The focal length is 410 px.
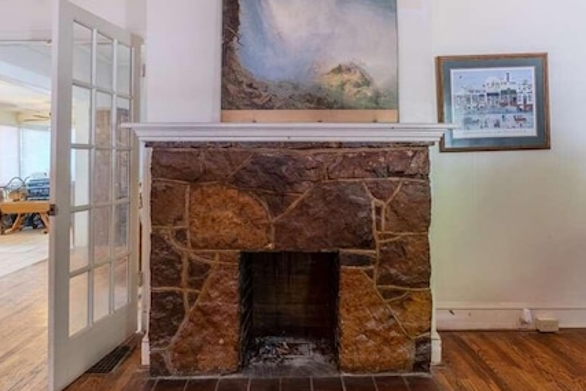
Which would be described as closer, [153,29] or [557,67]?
[153,29]

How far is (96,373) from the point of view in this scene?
2.22 m

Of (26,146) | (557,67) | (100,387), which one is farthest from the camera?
(26,146)

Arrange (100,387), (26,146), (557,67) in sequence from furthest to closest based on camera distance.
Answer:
(26,146) > (557,67) > (100,387)

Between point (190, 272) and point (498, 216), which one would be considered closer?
point (190, 272)

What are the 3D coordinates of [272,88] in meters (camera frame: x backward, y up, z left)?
(-2.18, 0.57, 0.11)

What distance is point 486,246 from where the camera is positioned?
2.72m

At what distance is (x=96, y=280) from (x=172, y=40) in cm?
141

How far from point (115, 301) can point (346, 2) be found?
86.5 inches

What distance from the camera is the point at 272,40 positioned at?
2.17m

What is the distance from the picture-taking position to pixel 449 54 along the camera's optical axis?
2674 millimetres

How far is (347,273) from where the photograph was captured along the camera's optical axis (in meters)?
2.13

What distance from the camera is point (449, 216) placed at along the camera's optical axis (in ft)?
8.90

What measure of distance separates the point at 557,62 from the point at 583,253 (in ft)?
4.14

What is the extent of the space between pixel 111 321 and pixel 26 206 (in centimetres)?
568

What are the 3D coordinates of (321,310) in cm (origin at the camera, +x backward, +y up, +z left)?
(-253, -70, -18)

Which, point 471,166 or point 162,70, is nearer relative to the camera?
point 162,70

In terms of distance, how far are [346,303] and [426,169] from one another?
802 millimetres

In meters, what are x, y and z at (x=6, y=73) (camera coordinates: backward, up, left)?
(-4.24, 1.27, 2.96)

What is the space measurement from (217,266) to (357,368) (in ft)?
2.90

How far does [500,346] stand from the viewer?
249 cm

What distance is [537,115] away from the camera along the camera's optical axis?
2666 millimetres

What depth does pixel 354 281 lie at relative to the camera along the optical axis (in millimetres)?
2130
